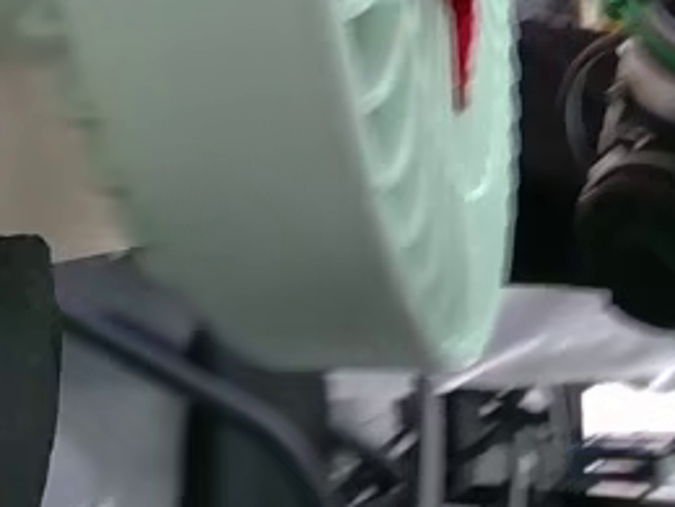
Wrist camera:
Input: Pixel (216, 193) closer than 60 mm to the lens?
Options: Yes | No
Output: No
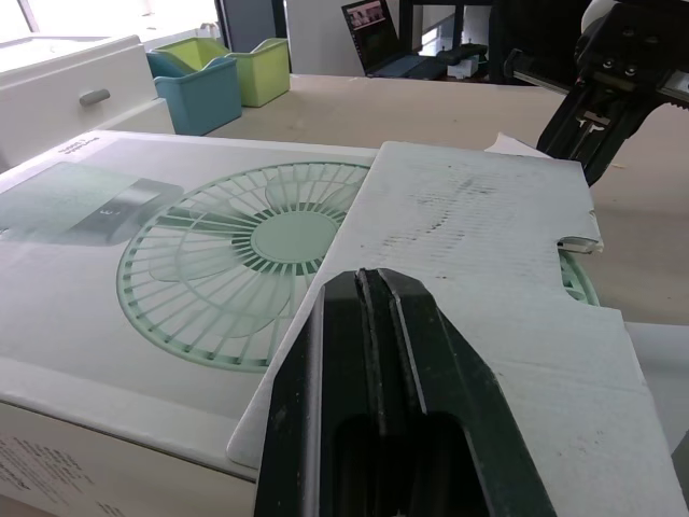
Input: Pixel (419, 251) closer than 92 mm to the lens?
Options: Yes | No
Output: No
